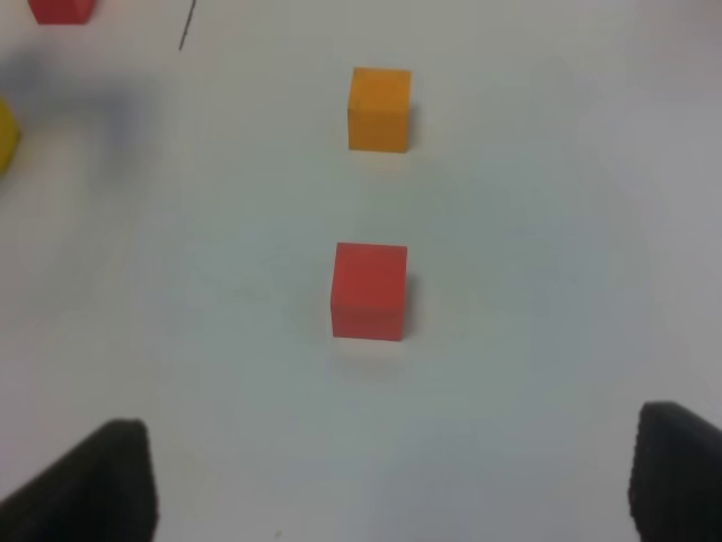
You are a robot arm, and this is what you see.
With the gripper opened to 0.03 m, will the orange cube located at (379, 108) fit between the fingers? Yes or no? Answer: No
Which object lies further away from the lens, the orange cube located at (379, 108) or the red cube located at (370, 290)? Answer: The orange cube is farther.
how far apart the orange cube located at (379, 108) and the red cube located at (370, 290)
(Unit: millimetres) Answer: 143 mm
